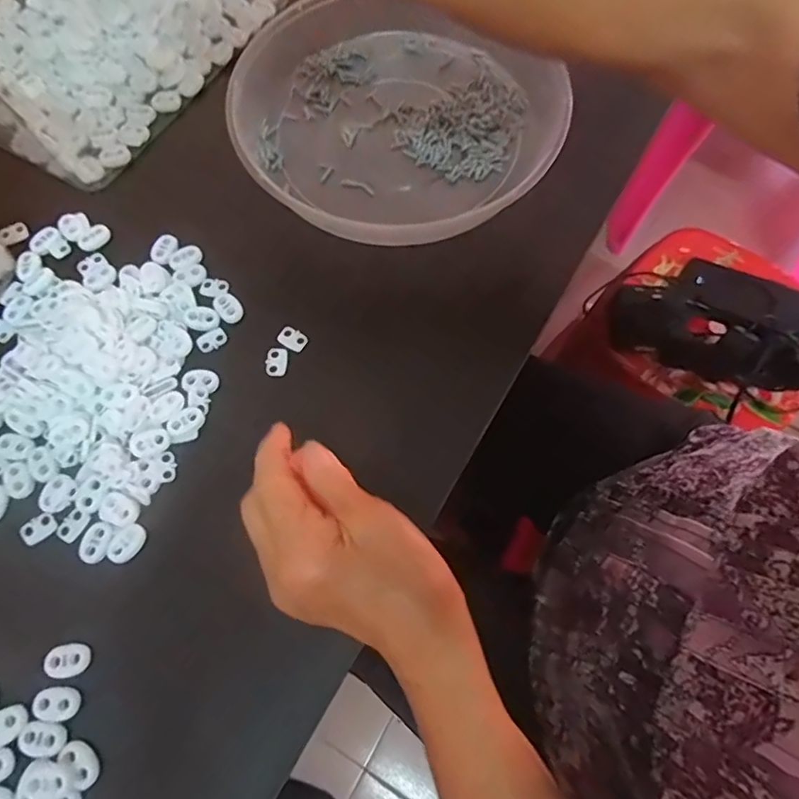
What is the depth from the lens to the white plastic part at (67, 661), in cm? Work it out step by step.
Opposite edges: (43, 660), (91, 660)
Actual span across the line of sight: about 2.5 cm
Apparent span = 91 - 43 = 48 px
Focal length: about 550 px
Depth = focal length * actual span / apparent span = 550 * 2.5 / 48 = 28.6 cm
